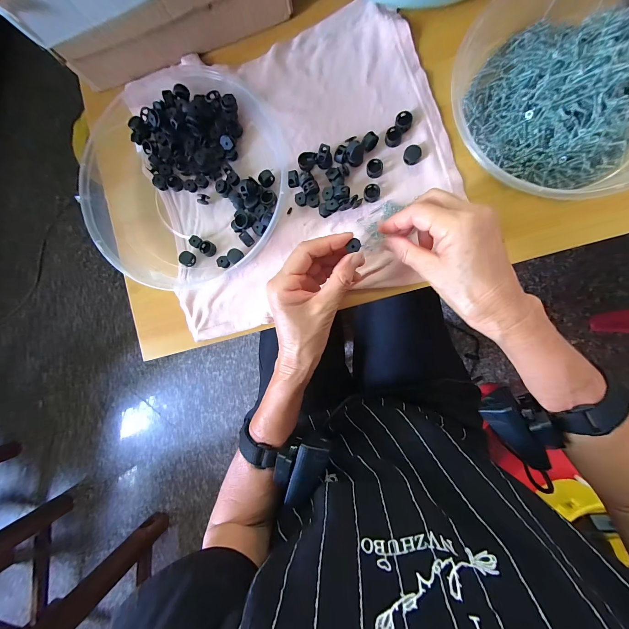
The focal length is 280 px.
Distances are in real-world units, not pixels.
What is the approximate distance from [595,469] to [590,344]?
69.2 centimetres

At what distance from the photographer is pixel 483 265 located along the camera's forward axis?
20.4cm

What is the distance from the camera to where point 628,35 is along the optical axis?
24.0cm

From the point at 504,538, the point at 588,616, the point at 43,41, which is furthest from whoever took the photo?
the point at 43,41

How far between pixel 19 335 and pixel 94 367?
353 mm

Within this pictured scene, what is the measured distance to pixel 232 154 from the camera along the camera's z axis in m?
0.317

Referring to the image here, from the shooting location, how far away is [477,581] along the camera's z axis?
16.8 centimetres

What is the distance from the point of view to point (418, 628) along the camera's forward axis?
0.149 m

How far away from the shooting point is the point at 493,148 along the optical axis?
0.898ft

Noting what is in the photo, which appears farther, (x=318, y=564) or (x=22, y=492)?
(x=22, y=492)

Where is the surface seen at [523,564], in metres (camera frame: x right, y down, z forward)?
(0.131, 0.157, 0.174)

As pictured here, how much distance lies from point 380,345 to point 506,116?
30.2 cm

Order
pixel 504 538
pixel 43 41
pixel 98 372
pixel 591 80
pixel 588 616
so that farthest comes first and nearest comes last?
pixel 98 372, pixel 43 41, pixel 591 80, pixel 504 538, pixel 588 616

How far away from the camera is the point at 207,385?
0.888 meters

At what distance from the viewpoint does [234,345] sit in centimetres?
88.3

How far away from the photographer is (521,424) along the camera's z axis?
0.773 ft

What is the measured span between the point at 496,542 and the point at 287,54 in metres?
0.490

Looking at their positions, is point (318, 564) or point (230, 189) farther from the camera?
point (230, 189)

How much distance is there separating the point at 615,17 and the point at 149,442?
49.00 inches

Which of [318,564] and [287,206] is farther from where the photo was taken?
[287,206]

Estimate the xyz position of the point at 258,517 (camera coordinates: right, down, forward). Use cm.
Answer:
(-5.9, 21.6, 29.4)

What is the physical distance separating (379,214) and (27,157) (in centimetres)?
146.3

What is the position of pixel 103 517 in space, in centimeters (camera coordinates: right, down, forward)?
(-69.3, 66.4, 90.8)
